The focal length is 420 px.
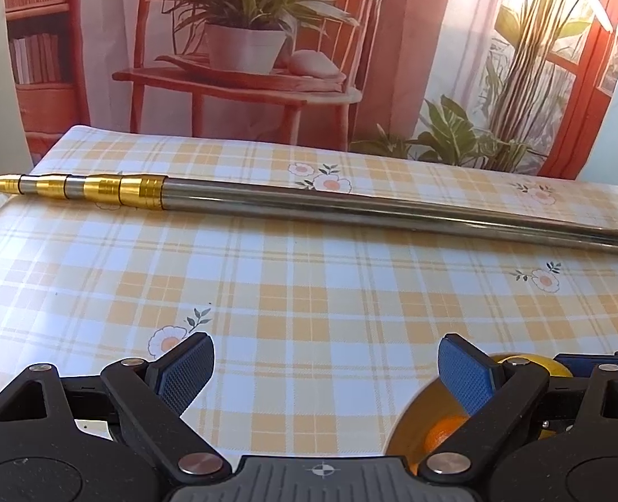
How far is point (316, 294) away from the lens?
12.17 inches

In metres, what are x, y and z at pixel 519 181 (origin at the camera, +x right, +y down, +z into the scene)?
(0.270, -0.089, 0.492)

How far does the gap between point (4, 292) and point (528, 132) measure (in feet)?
2.76

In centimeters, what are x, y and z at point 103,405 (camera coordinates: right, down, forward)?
(-4.9, 3.7, 8.8)

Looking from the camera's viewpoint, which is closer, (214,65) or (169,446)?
(169,446)

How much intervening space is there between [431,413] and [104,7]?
783 millimetres

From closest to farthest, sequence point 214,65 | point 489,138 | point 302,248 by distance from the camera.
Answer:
point 302,248, point 214,65, point 489,138

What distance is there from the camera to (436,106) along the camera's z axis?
720 millimetres

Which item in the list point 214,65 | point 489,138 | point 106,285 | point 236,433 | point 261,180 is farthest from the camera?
point 489,138

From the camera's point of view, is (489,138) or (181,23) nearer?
(181,23)

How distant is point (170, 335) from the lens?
267mm

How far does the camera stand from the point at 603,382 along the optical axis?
3.04 inches

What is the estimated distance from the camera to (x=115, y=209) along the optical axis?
351 mm

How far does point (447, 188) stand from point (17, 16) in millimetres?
845

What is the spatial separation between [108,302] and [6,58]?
85.7 centimetres

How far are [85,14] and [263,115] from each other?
1.321 feet

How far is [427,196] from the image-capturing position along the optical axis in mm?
428

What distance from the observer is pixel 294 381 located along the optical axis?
0.26m

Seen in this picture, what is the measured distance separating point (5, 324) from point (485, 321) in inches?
14.29

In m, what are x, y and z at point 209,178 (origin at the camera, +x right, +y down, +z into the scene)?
(-0.098, -0.071, 0.405)

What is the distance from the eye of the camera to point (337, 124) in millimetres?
758

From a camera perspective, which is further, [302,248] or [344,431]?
[302,248]

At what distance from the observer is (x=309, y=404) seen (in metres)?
0.24
